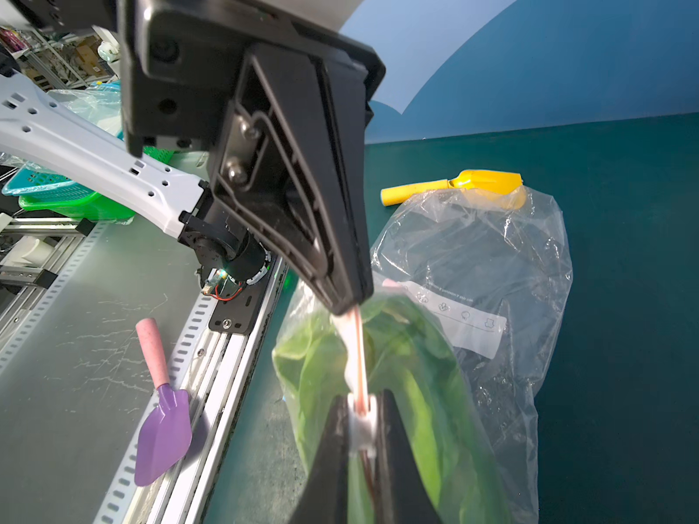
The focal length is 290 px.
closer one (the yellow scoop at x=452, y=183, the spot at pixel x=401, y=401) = The spot at pixel x=401, y=401
